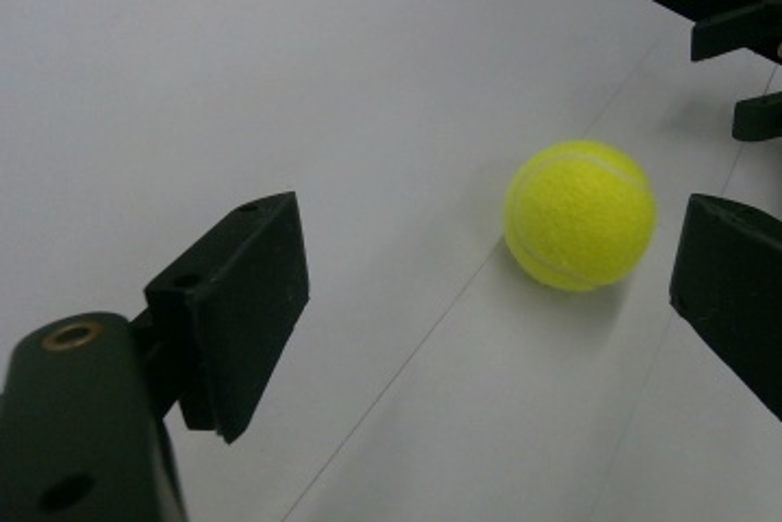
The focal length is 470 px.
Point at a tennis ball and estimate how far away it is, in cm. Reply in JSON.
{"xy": [581, 203], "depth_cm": 18.4}
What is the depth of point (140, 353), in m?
0.065
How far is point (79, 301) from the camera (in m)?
0.180
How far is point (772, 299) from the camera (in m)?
0.077
